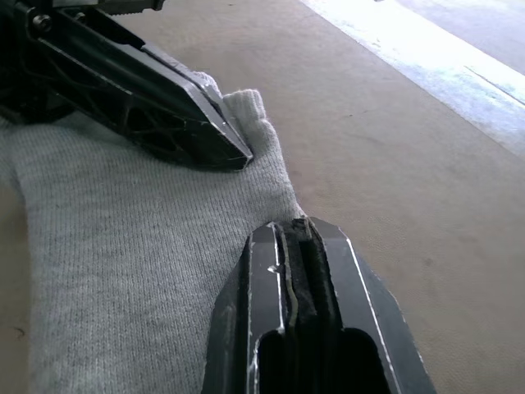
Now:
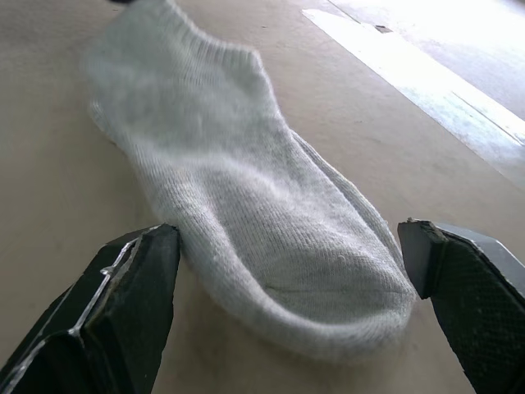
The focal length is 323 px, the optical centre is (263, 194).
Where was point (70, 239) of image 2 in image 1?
out of view
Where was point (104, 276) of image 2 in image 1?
on the gripper
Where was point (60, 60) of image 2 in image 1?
out of view
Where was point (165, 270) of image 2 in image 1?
on the gripper
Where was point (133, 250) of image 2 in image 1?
on the gripper
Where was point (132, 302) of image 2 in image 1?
on the gripper
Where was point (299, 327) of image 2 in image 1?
out of view
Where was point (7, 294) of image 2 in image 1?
out of view
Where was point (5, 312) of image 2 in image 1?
out of view
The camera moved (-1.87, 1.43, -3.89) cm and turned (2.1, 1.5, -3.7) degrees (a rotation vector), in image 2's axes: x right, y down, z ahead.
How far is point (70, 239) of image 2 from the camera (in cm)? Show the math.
Match in image 1: out of view, so can't triangulate
Estimated depth ~ 11.7 cm
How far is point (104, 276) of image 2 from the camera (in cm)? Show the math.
Match in image 1: it moves with the camera, so can't triangulate
Estimated depth ~ 6.6 cm
